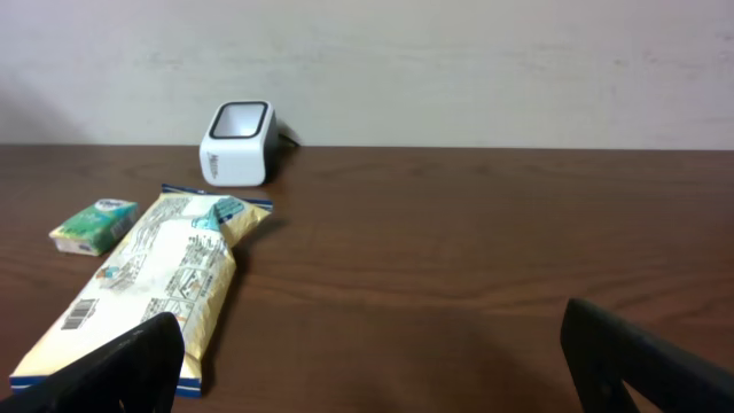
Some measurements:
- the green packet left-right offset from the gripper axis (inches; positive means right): -11.1
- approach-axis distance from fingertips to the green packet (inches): 10.1
